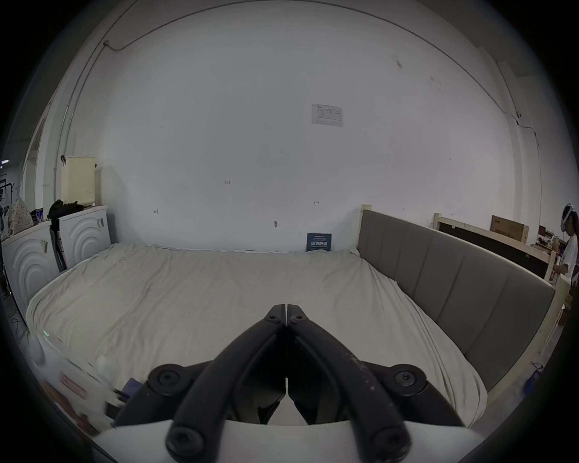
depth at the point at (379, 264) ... 0.80 meters
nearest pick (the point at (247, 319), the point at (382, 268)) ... the point at (247, 319)
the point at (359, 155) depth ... 1.08 meters
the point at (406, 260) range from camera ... 0.59 meters
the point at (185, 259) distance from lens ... 0.90 meters
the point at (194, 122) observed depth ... 0.96 meters
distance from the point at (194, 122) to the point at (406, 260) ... 1.54 meters
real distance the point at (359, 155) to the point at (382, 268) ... 0.79 meters
